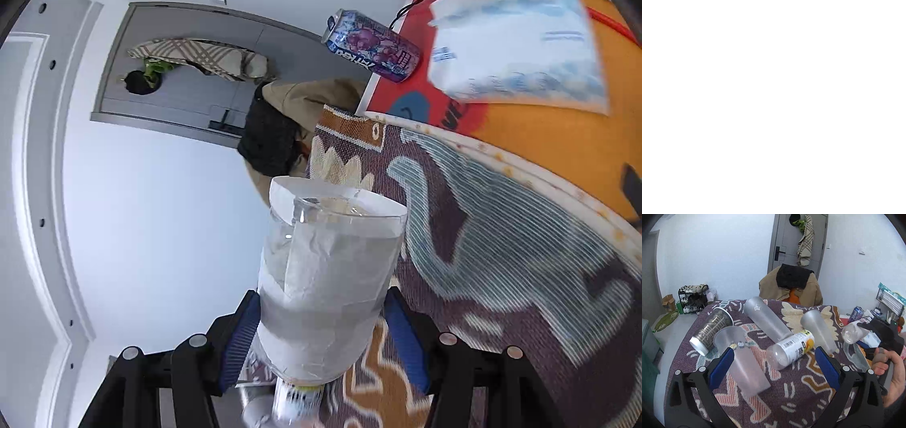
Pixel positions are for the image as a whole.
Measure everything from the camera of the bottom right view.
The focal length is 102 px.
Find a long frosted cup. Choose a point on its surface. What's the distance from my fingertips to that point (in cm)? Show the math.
Where the fingertips would meet: pixel (773, 345), depth ≈ 13.1 cm
Long frosted cup: pixel (767, 321), depth ≈ 31.6 cm
Ahead = object depth − fingertip depth = 31.6 − 13.1 = 18.5 cm
Right of the fingertips ≈ -2.1 cm
Down from the fingertips ≈ -2.9 cm
Straight-line distance = √(ahead² + right² + down²) = √(18.5² + (-2.1)² + (-2.9)²) = 18.8 cm
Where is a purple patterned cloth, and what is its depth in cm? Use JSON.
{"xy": [790, 395], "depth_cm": 18.3}
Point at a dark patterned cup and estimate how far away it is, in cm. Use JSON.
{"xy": [711, 332], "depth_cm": 22.9}
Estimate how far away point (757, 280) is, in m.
1.566
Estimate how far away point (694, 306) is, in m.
1.444
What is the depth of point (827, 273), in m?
1.316
